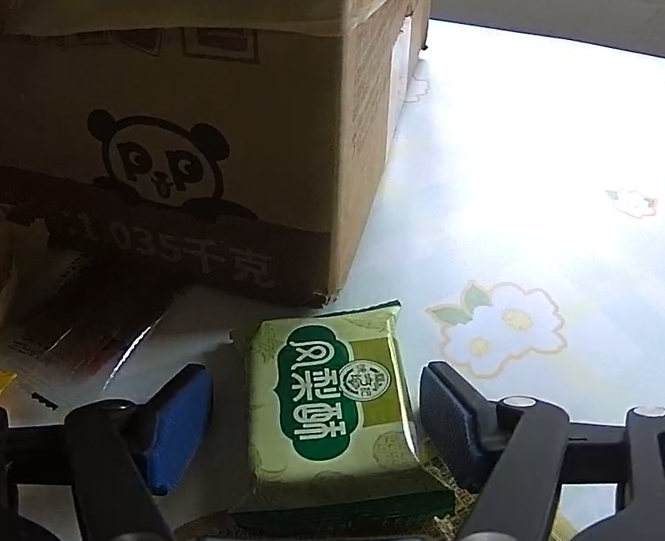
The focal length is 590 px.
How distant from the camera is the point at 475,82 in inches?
12.22

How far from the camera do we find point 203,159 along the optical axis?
164 mm

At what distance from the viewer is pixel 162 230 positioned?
0.622ft

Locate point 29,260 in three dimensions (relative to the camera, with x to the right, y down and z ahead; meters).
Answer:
(-0.108, -0.002, 0.194)

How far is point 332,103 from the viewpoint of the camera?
0.142m

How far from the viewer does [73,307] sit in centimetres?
19.6

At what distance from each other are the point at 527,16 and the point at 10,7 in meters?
1.513

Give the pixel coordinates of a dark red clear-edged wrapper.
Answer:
[85,325]

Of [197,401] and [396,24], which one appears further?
[396,24]

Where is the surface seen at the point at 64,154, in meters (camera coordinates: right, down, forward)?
(-0.088, -0.037, 0.179)

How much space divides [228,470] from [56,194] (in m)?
0.113

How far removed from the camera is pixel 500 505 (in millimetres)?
67

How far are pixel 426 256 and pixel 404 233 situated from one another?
0.014 m

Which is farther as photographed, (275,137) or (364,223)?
(364,223)

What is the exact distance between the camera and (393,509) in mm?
115

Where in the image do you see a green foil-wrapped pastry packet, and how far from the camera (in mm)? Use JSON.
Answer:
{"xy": [338, 409], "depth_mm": 119}

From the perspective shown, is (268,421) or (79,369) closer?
(268,421)

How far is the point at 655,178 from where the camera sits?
253mm

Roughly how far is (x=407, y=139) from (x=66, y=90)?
158 millimetres
